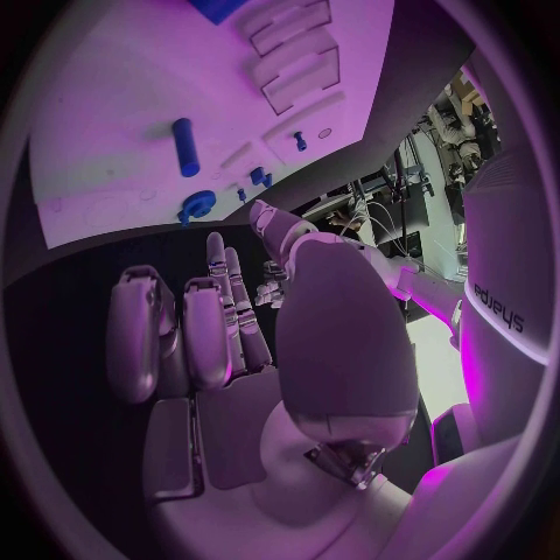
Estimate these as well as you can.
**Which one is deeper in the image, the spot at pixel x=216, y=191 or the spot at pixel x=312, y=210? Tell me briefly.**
My answer is the spot at pixel x=312, y=210.

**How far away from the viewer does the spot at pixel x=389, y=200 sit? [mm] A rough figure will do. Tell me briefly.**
Depth: 1158 millimeters.

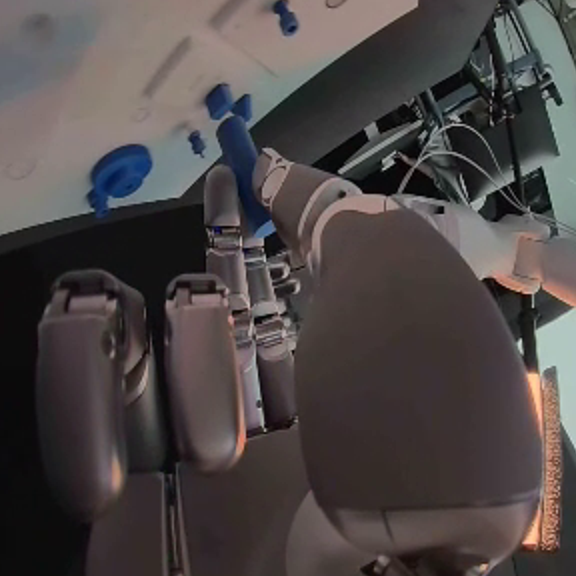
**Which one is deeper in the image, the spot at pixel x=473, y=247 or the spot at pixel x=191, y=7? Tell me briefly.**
My answer is the spot at pixel x=473, y=247.

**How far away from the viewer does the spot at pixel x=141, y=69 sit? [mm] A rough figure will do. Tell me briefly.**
Depth: 141 millimeters.

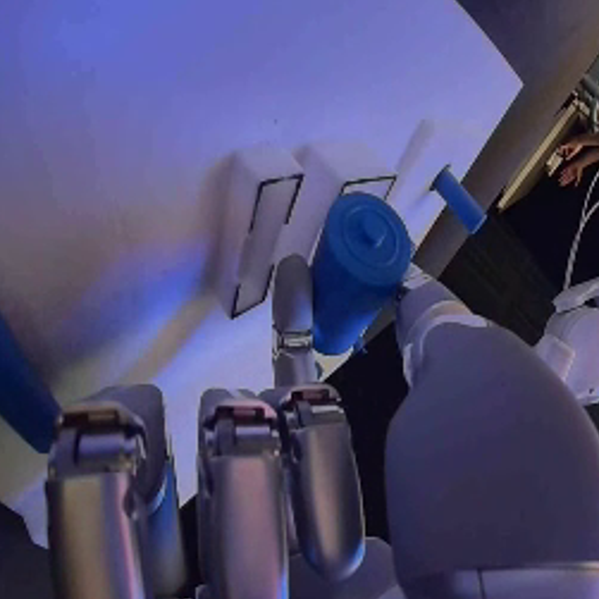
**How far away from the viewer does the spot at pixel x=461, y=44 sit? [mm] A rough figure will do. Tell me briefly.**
Depth: 127 millimeters.

